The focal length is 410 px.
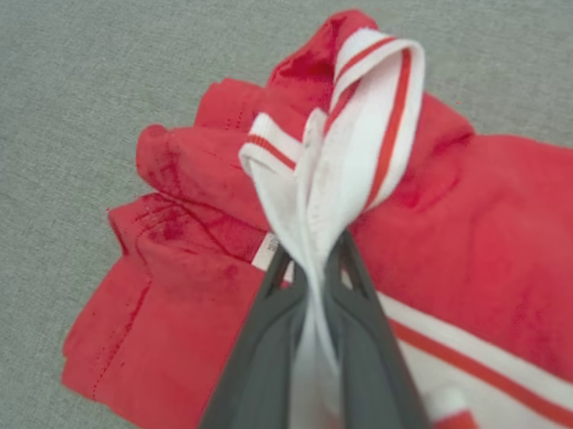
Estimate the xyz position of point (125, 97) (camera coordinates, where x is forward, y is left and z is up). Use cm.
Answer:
(22.9, 8.7, 6.4)

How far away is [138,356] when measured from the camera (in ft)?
0.556

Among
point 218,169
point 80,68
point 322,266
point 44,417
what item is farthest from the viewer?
point 80,68

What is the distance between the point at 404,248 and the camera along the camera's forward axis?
13.7 cm

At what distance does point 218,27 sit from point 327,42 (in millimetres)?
122

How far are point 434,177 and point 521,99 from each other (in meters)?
0.072

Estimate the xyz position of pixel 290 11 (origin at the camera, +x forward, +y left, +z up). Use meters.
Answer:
(0.227, -0.002, 0.114)

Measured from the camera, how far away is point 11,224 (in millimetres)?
220

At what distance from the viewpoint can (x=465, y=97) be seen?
0.186 m

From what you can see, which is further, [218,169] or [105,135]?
[105,135]

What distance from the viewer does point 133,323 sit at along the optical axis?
174 millimetres

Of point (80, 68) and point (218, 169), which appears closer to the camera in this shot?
point (218, 169)

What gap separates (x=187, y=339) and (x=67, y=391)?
0.225 ft

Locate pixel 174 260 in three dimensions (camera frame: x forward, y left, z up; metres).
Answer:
(0.161, 0.043, -0.018)

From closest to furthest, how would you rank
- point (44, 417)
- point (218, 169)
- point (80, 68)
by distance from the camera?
point (218, 169)
point (44, 417)
point (80, 68)

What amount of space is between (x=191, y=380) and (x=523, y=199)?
145mm

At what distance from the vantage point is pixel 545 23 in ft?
0.635

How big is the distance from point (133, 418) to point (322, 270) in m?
0.123

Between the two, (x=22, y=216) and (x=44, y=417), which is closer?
(x=44, y=417)

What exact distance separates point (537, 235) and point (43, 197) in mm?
230

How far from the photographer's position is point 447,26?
20.4 cm

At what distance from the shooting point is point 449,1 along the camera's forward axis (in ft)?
0.690

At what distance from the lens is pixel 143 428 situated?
6.50 inches
